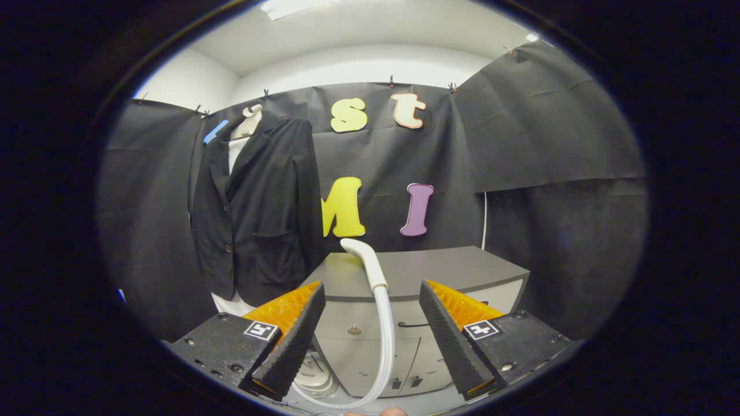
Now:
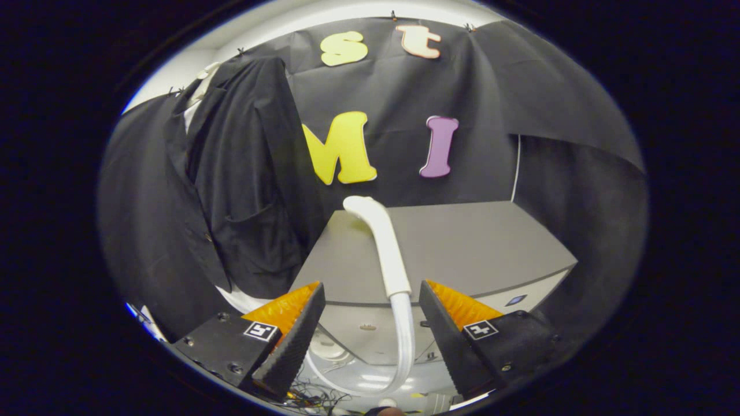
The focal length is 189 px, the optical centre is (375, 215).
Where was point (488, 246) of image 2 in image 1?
[449, 269]
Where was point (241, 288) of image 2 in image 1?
[243, 296]
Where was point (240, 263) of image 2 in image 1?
[250, 274]
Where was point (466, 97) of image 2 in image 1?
[441, 163]
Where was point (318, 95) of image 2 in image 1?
[326, 158]
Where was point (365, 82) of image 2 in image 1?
[362, 150]
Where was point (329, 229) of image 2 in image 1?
[326, 262]
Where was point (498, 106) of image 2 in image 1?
[468, 171]
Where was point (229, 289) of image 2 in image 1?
[230, 297]
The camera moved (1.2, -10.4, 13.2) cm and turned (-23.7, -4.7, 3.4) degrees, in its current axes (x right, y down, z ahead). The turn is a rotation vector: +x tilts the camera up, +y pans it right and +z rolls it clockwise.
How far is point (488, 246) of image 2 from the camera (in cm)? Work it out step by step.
In image 1: (449, 269)
Lens distortion: too large to triangulate
Depth by eye ≈ 30.0 cm
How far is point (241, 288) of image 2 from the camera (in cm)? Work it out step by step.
In image 1: (243, 296)
Lens distortion: too large to triangulate
Depth by eye ≈ 34.7 cm
